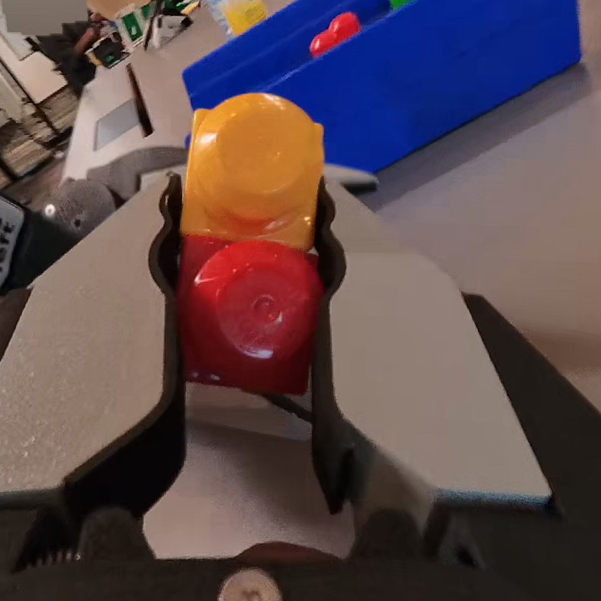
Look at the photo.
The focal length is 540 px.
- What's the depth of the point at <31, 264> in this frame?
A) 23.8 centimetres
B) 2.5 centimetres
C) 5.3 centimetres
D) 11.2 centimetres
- A
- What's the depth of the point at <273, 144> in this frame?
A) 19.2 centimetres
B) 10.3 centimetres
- B
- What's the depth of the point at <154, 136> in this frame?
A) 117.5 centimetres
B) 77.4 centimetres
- B
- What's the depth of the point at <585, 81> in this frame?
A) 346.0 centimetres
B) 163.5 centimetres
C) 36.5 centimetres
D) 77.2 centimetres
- C
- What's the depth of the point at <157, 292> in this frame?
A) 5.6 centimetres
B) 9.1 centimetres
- B
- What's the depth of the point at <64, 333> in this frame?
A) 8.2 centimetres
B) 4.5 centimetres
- A
